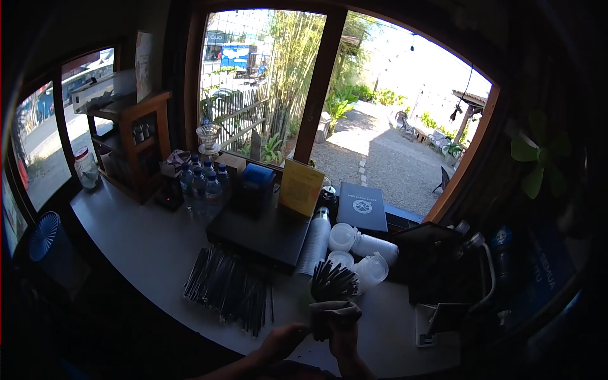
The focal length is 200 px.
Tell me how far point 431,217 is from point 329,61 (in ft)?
2.919

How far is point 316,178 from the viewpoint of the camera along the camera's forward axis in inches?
26.45

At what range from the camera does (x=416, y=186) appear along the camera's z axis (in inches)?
149.38

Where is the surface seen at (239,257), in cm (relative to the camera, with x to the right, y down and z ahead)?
(-21.6, 25.3, 61.9)

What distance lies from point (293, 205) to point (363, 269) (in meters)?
0.362

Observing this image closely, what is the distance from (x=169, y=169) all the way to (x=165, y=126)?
223mm

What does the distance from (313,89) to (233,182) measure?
493 millimetres

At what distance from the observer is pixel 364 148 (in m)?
4.793

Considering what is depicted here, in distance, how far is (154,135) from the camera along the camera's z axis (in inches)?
27.17

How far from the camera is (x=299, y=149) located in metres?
0.881

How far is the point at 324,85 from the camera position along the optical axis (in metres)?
0.700

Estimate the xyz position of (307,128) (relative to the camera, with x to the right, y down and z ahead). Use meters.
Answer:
(0.023, -0.243, 0.819)

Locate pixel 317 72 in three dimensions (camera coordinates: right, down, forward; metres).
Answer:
(0.059, -0.443, 0.674)

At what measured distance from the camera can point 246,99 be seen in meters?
2.973

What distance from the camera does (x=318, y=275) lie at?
501 mm

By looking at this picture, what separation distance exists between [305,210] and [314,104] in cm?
43.1

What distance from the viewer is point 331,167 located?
3.529m
